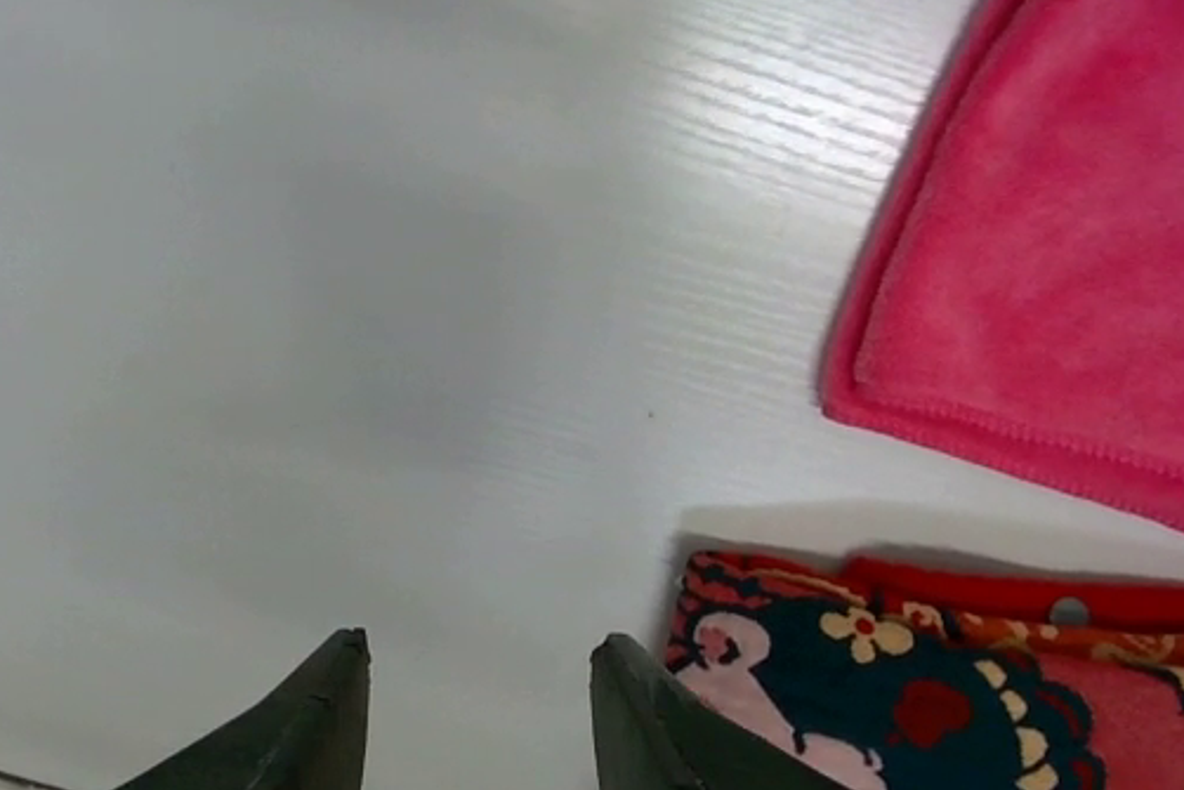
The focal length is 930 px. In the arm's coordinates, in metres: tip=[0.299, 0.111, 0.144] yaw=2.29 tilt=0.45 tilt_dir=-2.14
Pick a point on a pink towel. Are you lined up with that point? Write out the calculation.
Pink towel: pixel (1036, 324)
Where the gripper would land: (550, 372)
Gap right in the image ≈ 0.137 m
Gap up in the image ≈ 0.023 m
Image right, in the arm's axes = (cos(yaw), sin(yaw)) = (cos(2.29), sin(2.29)) = (-0.659, 0.752)
Image up, in the arm's axes = (-sin(yaw), cos(yaw)) = (-0.752, -0.659)
Move = gap right · image right + gap up · image up = 0.137 · (-0.659, 0.752) + 0.023 · (-0.752, -0.659) = (-0.108, 0.088) m
Target = tip + move = (0.299, 0.111) + (-0.108, 0.088) = (0.191, 0.199) m
Length of the move = √((-0.108)² + 0.088²) = 0.139 m
Lined up (within 0.02 m)? 0.139 ≥ 0.02, so no
